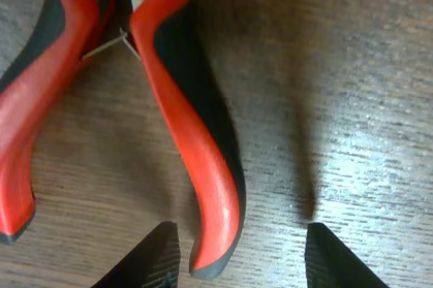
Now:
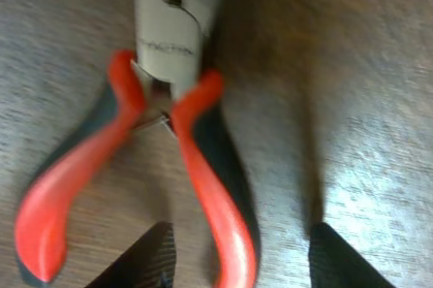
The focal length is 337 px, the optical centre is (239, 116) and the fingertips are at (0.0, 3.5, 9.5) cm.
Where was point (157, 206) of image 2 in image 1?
[130, 151]
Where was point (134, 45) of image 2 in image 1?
out of view
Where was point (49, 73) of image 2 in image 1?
out of view
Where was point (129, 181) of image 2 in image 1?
[96, 121]
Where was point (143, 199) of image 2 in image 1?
[113, 143]
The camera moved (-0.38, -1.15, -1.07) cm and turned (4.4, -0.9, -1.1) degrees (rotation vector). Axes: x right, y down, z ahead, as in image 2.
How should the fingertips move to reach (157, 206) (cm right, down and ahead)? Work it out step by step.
Same point in image 1: (130, 151)
Lens distortion: small
Corrected for the turn = (130, 151) rotated by (-4.4, 0.9, 1.1) degrees = (134, 175)
Parallax in y = 175 - 206 = -31 px
Pixels from centre = 175 - 116 = 59 px
Depth = (focal length * move down - pixels from centre * move ahead) / parallax = (337 * (-1.15) - 59 * (-1.07)) / (-31) = (-387.55 - (-63.13)) / (-31) = -324.42 / (-31) = 10.5 cm
Right of the camera = (x - centre x) * depth / focal length = (157 - 239) * 10.5 / 337 = -2.6 cm
Down from the camera = (y - centre y) * depth / focal length = (206 - 116) * 10.5 / 337 = 2.8 cm
Offset = (right, down, depth) - fingertips = (-2.6, 2.8, 10.5) - (0.0, 3.5, 9.5) = (-2.6, -0.7, 1.0) cm
Between the fingers? maybe
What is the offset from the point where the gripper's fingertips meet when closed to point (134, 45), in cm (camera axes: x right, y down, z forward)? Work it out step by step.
Same point in image 1: out of view, so can't triangulate
Estimated depth ≈ 7.7 cm
Right of the camera = (x - centre x) * depth / focal length = (134 - 239) * 7.7 / 337 = -2.4 cm
Down from the camera = (y - centre y) * depth / focal length = (45 - 116) * 7.7 / 337 = -1.6 cm
Offset = (right, down, depth) - fingertips = (-2.4, -1.6, 7.7) - (0.0, 3.5, 9.5) = (-2.4, -5.1, -1.8) cm
Between the fingers? no
